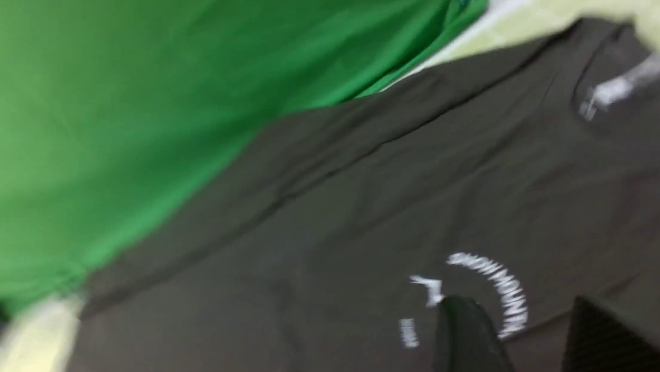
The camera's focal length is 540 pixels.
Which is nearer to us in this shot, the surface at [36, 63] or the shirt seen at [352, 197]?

The shirt seen at [352, 197].

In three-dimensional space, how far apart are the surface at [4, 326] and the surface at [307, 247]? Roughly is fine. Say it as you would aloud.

Twenty-four inches.

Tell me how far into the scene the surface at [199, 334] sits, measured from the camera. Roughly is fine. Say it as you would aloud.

Twenty inches.

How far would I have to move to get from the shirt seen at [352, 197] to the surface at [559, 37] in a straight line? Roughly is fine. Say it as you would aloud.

Nine inches.

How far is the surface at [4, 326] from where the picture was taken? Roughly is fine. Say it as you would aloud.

Thirty-three inches.

